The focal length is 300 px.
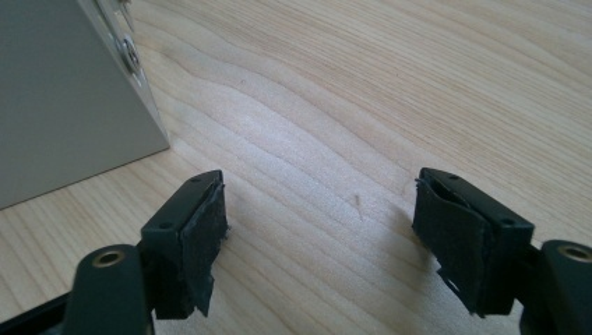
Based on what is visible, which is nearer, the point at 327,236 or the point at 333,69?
the point at 327,236

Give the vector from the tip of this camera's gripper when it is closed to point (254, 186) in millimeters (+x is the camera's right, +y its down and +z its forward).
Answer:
(-24, 1, 2)

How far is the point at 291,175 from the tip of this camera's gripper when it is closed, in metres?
0.012

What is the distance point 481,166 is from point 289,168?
76 mm

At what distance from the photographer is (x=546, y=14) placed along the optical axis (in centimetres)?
16.9

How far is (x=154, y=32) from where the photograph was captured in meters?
0.160

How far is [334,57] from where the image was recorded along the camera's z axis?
150 millimetres

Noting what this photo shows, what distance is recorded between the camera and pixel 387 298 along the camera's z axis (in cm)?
9.5

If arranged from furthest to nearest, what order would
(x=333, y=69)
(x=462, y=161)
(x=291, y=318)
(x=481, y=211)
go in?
(x=333, y=69), (x=462, y=161), (x=291, y=318), (x=481, y=211)

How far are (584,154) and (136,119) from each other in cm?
17.4

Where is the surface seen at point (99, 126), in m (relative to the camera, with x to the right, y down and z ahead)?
(-0.064, -0.013, 0.099)

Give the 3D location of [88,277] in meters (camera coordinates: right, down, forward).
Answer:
(-0.037, 0.020, 0.054)

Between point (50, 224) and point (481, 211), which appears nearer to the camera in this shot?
point (481, 211)

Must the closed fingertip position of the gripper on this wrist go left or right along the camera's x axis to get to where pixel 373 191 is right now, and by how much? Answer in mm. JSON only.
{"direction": "right", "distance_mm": 20}

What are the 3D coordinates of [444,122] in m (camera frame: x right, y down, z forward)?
(0.064, -0.019, 0.130)

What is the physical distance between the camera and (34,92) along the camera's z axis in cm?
8.3

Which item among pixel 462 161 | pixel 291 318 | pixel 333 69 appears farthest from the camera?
pixel 333 69

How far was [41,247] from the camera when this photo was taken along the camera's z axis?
10.2cm

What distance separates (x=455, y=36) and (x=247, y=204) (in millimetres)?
139

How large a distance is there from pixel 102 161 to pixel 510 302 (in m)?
0.131

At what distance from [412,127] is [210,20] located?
121 millimetres

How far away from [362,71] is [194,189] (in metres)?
0.102

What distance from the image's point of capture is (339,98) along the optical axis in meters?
0.137

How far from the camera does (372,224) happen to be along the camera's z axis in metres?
0.107

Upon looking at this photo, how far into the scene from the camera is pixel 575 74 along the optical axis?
146mm

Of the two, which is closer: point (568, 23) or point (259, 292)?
point (259, 292)

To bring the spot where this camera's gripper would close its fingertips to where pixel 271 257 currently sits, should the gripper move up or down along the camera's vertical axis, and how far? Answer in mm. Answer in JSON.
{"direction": "down", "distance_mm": 24}
